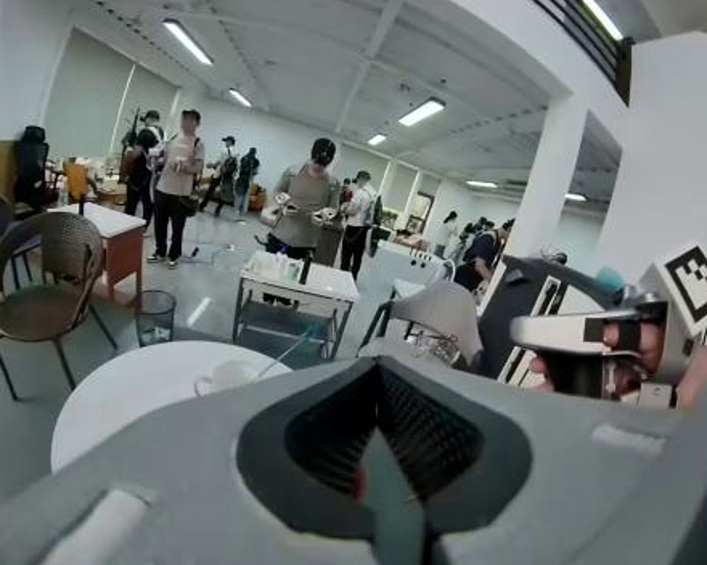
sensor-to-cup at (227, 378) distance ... 1.3 feet
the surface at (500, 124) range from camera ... 8.0 feet
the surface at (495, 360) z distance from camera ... 3.8 feet
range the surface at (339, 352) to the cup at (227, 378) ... 5.4 feet
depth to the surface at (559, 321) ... 0.5 feet
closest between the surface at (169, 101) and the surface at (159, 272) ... the surface at (159, 272)
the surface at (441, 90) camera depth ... 7.0 feet
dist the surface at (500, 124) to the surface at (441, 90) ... 3.3 feet
